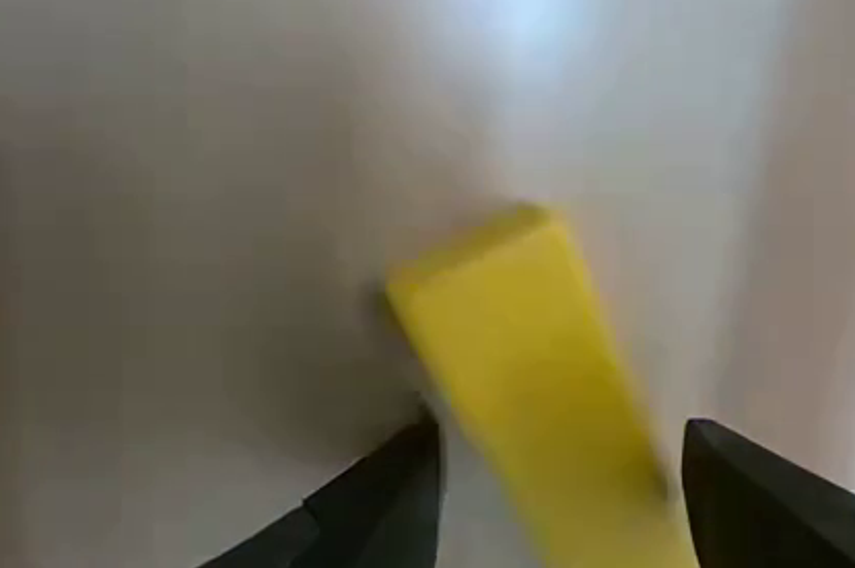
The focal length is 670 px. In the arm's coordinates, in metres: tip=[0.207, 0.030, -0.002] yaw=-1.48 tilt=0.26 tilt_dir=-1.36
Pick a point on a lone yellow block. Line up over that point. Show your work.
Lone yellow block: at (542, 441)
Spot straight below the gripper: (556, 451)
Error right in the image ≈ -0.005 m
Error up in the image ≈ 0.008 m
Image right, in the arm's axes = (cos(yaw), sin(yaw)) = (cos(-1.48), sin(-1.48)) = (0.091, -0.996)
Image up, in the arm's axes = (-sin(yaw), cos(yaw)) = (0.996, 0.091)
Move = error right × image right + error up × image up = -0.005 × (0.091, -0.996) + 0.008 × (0.996, 0.091) = (0.008, 0.006) m
Goal = tip + move = (0.207, 0.030) + (0.008, 0.006) = (0.215, 0.036) m
Distance to move = √(0.008² + 0.006²) = 0.010 m
Already lined up (within 0.02 m)? 0.010 < 0.02, so yes
